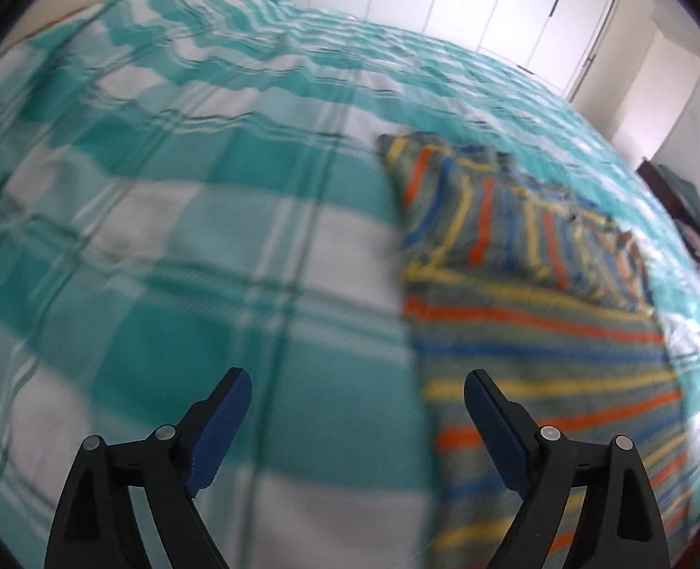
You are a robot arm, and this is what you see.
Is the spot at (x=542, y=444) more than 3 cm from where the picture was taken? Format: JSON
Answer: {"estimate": true}
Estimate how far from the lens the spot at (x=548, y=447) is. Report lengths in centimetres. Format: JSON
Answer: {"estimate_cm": 5.6}
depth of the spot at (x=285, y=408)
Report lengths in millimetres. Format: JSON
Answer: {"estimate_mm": 123}
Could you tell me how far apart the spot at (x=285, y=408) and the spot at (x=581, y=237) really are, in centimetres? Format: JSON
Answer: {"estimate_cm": 35.7}
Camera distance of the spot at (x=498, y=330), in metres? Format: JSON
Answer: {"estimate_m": 0.170}
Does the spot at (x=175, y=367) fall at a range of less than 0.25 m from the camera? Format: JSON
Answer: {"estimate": true}
